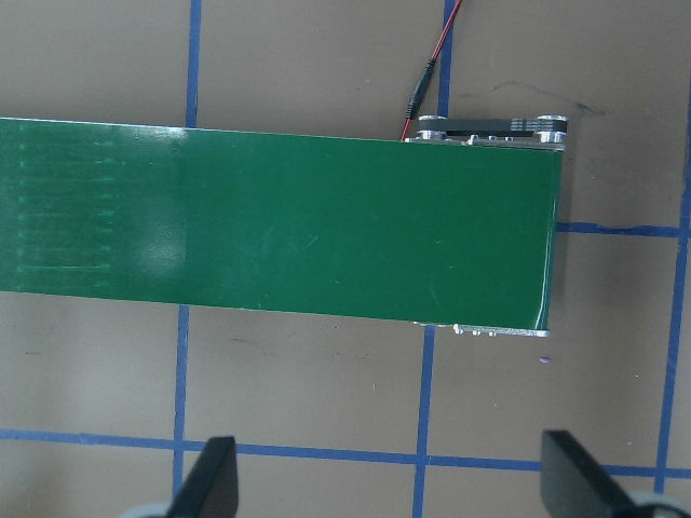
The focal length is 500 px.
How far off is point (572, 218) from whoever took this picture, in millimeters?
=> About 480mm
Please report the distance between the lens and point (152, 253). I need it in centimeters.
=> About 42.3cm
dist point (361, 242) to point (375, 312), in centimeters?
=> About 6.0cm
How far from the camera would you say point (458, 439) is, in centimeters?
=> About 49.7cm
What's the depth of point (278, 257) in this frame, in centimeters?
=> About 42.1cm
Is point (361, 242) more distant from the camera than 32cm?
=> Yes
